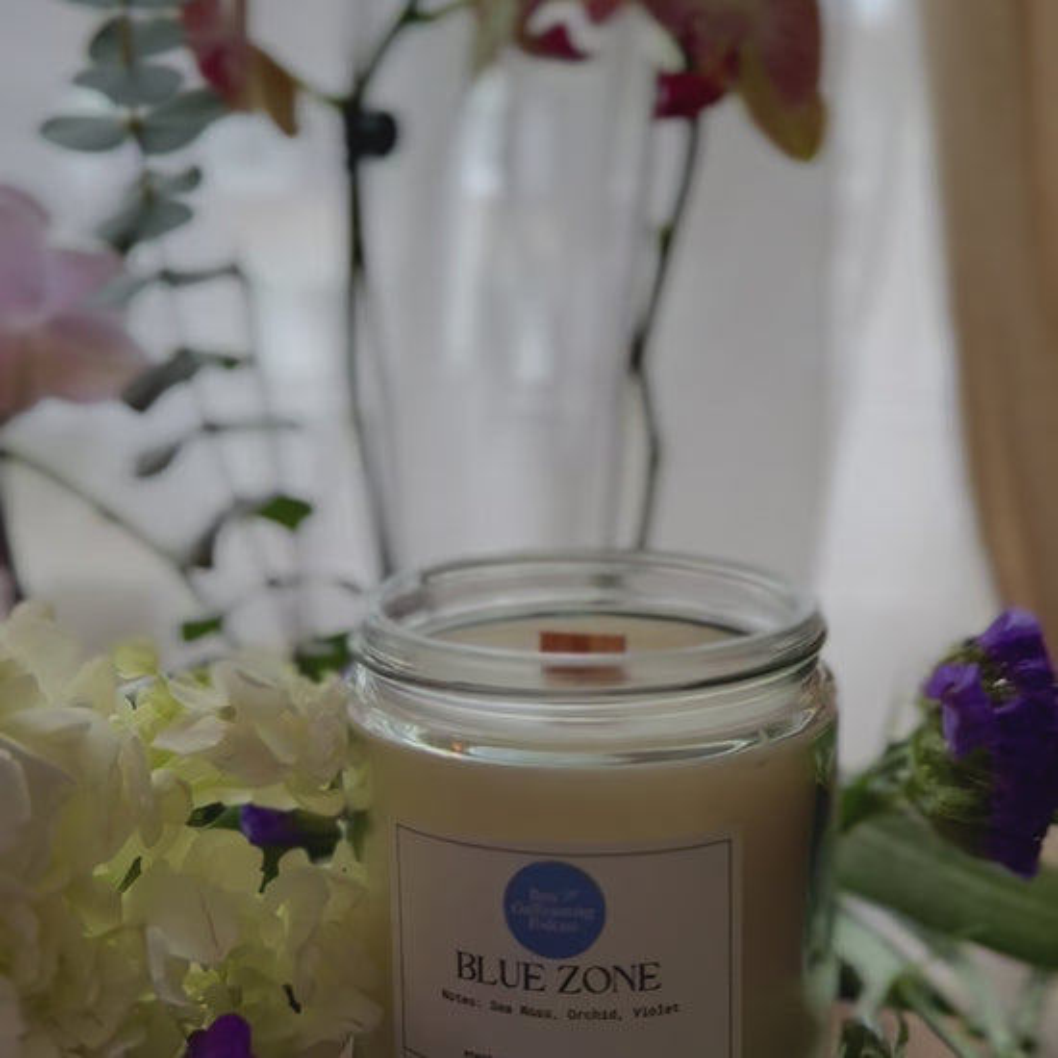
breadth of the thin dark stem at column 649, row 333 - 0.2 inches.
